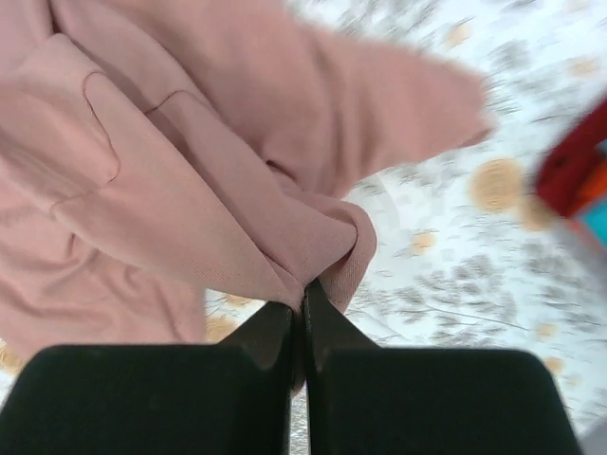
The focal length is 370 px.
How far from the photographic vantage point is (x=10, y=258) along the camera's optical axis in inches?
8.92

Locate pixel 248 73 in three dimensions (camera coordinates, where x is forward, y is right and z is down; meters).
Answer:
(0.214, -0.032, -0.091)

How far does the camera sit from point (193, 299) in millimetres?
267

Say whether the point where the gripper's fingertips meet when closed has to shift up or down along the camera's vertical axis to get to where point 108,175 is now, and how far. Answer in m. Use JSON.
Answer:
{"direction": "up", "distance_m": 0.046}

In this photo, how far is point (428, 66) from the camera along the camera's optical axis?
23.3 cm

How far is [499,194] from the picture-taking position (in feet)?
0.90

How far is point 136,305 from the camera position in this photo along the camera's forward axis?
248 mm

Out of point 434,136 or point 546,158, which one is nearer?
point 434,136

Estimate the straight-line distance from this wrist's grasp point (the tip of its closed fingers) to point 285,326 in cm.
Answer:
5.9

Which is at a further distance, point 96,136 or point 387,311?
point 387,311

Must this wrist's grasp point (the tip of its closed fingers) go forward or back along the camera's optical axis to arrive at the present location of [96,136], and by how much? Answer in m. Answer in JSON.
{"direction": "forward", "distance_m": 0.024}

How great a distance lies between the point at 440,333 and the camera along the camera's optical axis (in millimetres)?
309

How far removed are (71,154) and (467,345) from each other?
12.38 inches

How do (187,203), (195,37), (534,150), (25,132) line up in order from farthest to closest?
(534,150)
(195,37)
(25,132)
(187,203)

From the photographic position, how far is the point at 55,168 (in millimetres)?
183

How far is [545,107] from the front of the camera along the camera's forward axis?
0.26m

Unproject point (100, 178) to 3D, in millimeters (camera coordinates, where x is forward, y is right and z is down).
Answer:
(177, -98, -25)

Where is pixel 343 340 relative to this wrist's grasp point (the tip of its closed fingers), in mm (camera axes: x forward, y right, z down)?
(-68, 10, 5)

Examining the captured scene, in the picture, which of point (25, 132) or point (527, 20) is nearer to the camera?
point (25, 132)

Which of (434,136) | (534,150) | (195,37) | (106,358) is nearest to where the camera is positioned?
(106,358)

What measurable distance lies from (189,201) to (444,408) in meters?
0.14

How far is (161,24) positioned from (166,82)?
0.04m

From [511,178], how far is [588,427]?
10.21 inches

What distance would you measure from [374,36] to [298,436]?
235mm

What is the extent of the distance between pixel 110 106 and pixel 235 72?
0.07 metres

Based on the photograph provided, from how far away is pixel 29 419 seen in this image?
0.098ft

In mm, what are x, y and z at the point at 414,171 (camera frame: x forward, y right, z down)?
(267, 80, -43)
